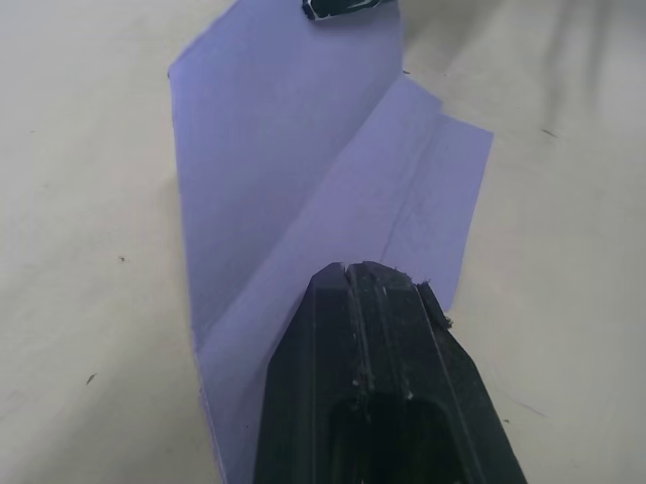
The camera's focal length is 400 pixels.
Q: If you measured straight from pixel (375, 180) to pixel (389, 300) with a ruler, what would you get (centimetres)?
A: 5.8
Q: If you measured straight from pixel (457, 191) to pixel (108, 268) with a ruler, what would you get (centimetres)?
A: 10.5
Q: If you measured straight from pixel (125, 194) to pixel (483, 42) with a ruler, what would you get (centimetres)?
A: 17.0
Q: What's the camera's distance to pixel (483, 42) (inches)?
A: 7.3
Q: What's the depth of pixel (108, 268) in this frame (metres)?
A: 0.106
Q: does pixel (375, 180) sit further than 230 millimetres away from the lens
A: No.
